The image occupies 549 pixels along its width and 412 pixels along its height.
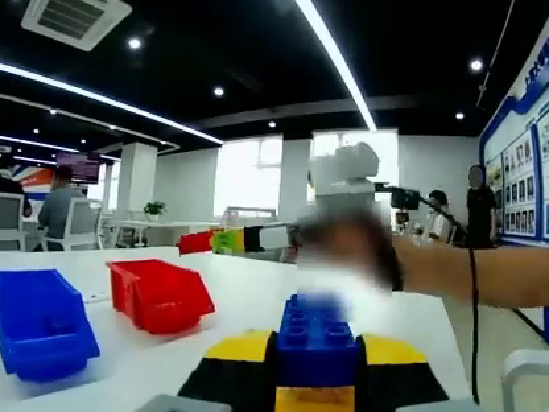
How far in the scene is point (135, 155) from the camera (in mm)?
5491

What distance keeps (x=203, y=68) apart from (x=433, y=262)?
375.8cm

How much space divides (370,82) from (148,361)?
157.51 inches

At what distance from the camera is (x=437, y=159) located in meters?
4.171

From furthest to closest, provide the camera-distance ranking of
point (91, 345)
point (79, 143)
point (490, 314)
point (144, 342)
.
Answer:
point (79, 143)
point (490, 314)
point (144, 342)
point (91, 345)

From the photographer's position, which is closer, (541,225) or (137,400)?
(137,400)

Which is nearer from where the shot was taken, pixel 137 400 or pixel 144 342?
pixel 137 400

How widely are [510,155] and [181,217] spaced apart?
5.953m

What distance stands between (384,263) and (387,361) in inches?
7.83

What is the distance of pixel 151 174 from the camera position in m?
5.859

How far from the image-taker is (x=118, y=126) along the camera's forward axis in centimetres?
469.9

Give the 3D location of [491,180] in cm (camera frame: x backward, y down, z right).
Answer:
(-325.6, -39.8, 323.8)

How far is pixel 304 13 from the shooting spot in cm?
187.4

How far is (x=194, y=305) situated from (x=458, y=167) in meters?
4.932

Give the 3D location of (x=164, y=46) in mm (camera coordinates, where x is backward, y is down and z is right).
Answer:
(-2730, -1856, -1353)

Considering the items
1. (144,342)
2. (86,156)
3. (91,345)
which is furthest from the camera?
(86,156)

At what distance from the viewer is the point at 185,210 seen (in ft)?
18.920

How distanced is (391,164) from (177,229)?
12.174 ft

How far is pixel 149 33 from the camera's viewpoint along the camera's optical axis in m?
2.432

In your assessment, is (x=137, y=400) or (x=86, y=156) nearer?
(x=137, y=400)

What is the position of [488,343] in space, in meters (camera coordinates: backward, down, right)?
(-1.504, 1.101, 1.644)

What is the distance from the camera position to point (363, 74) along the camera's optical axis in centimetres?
328.8

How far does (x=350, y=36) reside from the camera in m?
2.537
